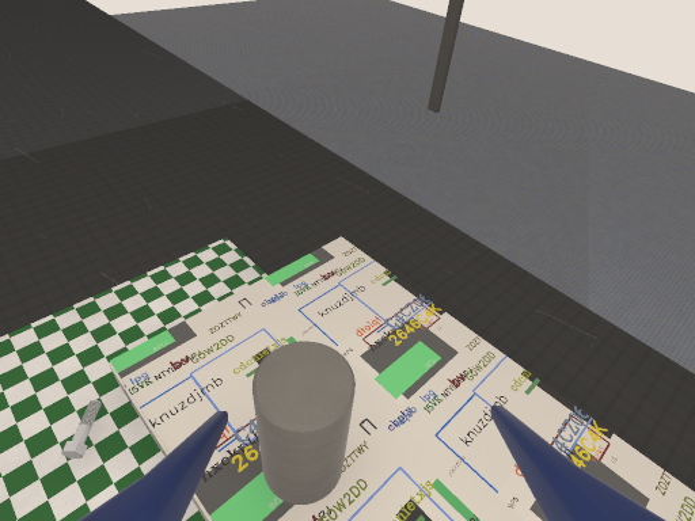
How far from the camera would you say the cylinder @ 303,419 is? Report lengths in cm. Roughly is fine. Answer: 12 cm
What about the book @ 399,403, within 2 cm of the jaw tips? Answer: no
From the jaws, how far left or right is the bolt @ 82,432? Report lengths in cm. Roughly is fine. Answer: 11 cm to the left
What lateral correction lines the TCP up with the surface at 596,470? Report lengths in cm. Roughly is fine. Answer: 9 cm to the right
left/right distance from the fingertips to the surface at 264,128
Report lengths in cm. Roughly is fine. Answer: 9 cm to the left
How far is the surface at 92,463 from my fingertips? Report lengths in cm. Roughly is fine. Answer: 11 cm
